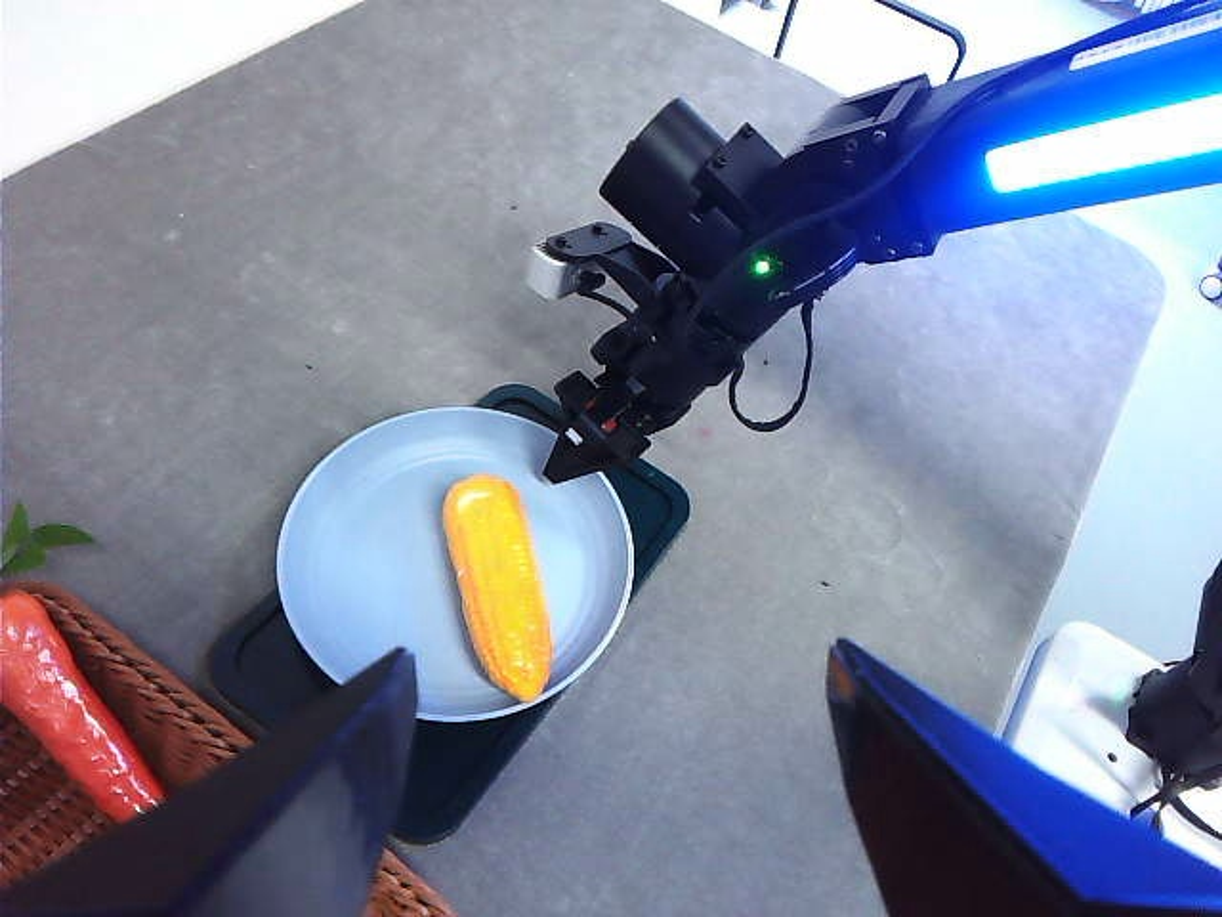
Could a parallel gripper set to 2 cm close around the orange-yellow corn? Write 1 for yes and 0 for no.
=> 0
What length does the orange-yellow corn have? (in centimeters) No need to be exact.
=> Around 14 cm
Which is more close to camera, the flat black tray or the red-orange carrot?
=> The red-orange carrot
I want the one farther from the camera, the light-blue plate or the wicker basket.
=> The light-blue plate
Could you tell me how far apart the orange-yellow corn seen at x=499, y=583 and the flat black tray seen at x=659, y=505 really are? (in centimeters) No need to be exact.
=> Around 14 cm
